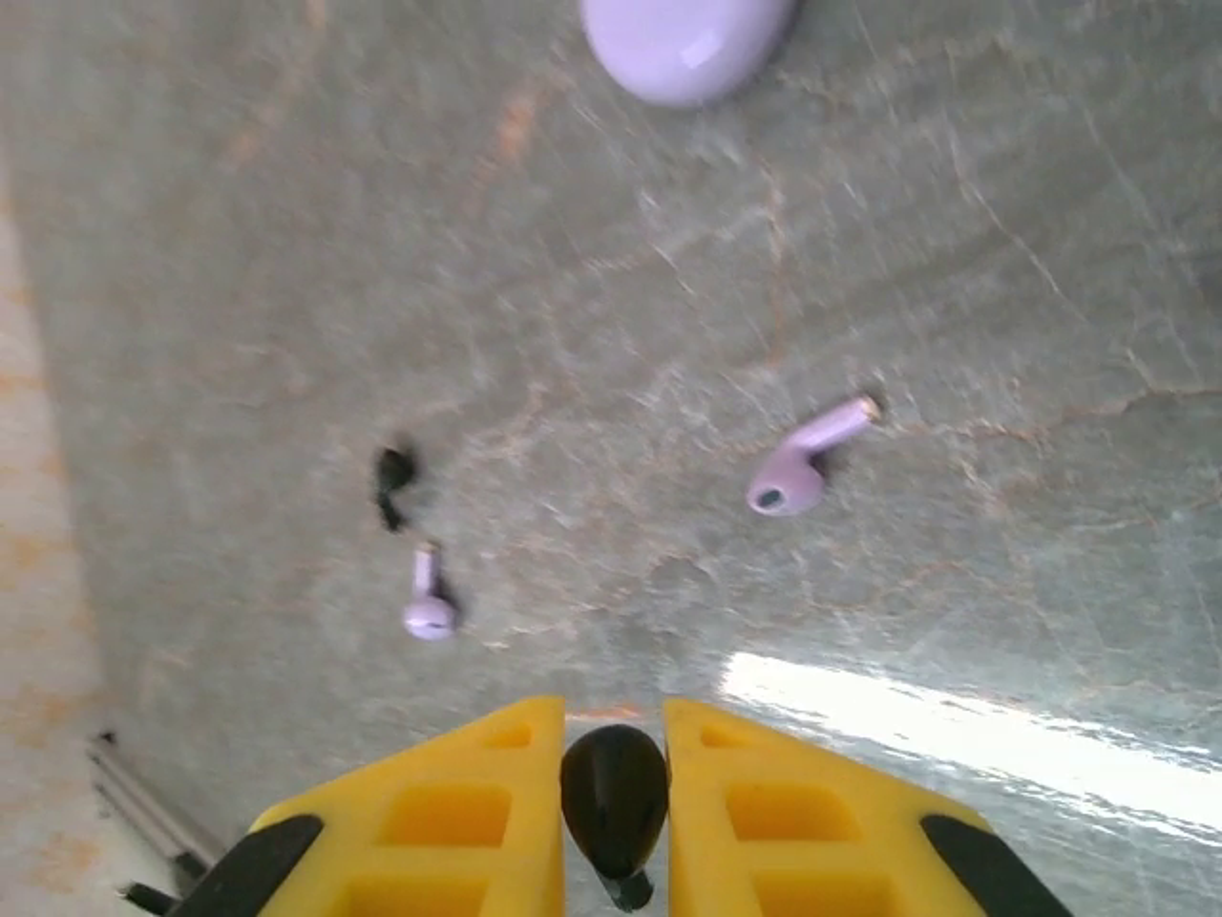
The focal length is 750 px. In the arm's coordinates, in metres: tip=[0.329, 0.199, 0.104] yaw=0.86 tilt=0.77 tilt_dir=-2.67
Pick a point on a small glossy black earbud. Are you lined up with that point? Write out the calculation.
Small glossy black earbud: pixel (615, 799)
Spot straight below the gripper: (896, 563)
Gap right in the picture: about 0.009 m (as if seen from straight overhead; perspective puts the point's pixel left of the landing spot)
Gap up in the picture: about 0.000 m
Picture right, in the arm's axes = (cos(yaw), sin(yaw)) = (cos(0.86), sin(0.86)) = (0.652, 0.758)
Picture up, in the arm's axes = (-sin(yaw), cos(yaw)) = (-0.758, 0.652)
Move = gap right * picture right + gap up * picture up = 0.009 * (0.652, 0.758) + 0.000 * (-0.758, 0.652) = (0.006, 0.007) m
Target = tip + move = (0.329, 0.199) + (0.006, 0.007) = (0.335, 0.206) m
Distance to move = sqrt(0.006^2 + 0.007^2) = 0.009 m
Lined up (within 0.02 m)? 0.009 < 0.02, so yes
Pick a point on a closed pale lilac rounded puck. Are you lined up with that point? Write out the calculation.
Closed pale lilac rounded puck: pixel (688, 39)
Spot straight below the gripper: (896, 563)
Gap right in the picture: about -0.038 m
Gap up in the picture: about 0.104 m
Picture right, in the arm's axes = (cos(yaw), sin(yaw)) = (cos(0.86), sin(0.86)) = (0.652, 0.758)
Picture up, in the arm's axes = (-sin(yaw), cos(yaw)) = (-0.758, 0.652)
Move = gap right * picture right + gap up * picture up = -0.038 * (0.652, 0.758) + 0.104 * (-0.758, 0.652) = (-0.104, 0.039) m
Target = tip + move = (0.329, 0.199) + (-0.104, 0.039) = (0.225, 0.238) m
Distance to move = sqrt((-0.104)^2 + 0.039^2) = 0.111 m
Lined up (within 0.02 m)? 0.111 >= 0.02, so no
